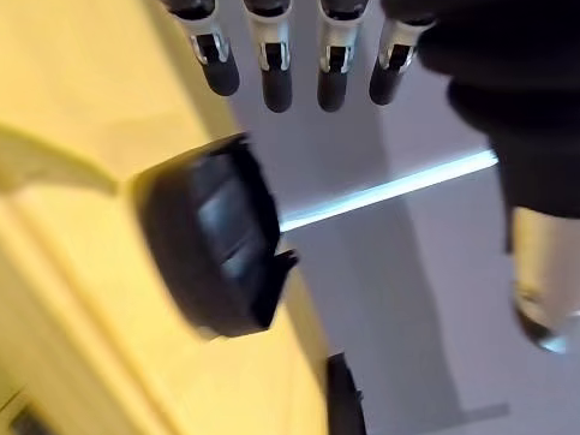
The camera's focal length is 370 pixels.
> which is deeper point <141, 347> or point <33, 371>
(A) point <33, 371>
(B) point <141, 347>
B
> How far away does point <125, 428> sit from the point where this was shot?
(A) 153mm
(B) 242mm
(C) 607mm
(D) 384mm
A
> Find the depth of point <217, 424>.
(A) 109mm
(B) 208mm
B
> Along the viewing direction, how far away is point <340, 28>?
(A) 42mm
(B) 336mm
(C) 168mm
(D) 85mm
C
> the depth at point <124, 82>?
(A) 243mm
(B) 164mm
A
